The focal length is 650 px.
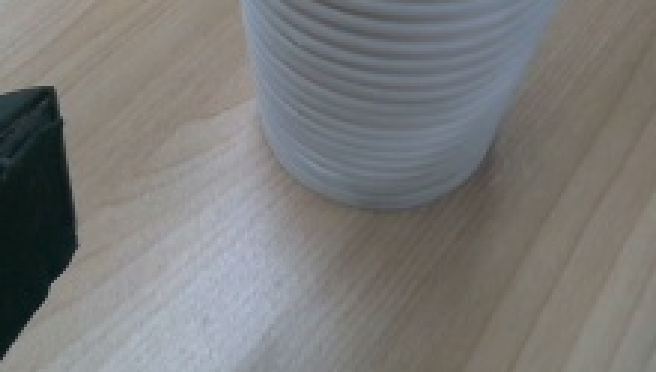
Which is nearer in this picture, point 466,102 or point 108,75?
point 466,102

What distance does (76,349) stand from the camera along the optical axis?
0.556 feet

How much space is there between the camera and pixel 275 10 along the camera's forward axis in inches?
4.82

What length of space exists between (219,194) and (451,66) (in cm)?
8.9

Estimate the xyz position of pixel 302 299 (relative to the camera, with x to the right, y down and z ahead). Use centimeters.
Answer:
(-0.7, 2.9, 17.5)

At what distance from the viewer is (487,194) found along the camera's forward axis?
18.7cm

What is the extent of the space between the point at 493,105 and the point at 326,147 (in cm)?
4.1

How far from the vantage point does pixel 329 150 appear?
0.522 ft

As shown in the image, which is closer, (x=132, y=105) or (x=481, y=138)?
(x=481, y=138)

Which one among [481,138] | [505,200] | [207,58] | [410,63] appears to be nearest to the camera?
[410,63]

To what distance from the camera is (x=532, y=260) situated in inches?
7.04

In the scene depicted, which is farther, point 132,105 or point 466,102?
point 132,105

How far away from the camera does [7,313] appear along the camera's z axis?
8.1cm

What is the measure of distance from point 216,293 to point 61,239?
8.6cm

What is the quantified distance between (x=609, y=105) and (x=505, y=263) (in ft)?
0.211

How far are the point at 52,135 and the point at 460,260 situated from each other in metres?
0.120

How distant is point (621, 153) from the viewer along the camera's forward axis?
0.192 meters

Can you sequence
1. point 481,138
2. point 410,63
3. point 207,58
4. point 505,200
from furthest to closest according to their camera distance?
point 207,58 → point 505,200 → point 481,138 → point 410,63

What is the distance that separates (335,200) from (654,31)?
12.5 cm

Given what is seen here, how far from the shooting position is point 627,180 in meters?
0.189

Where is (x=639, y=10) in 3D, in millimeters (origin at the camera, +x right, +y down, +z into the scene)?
(107, -60, 215)

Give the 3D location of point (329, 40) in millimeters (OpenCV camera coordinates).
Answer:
(0, -27, 118)

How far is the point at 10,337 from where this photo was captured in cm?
8.2
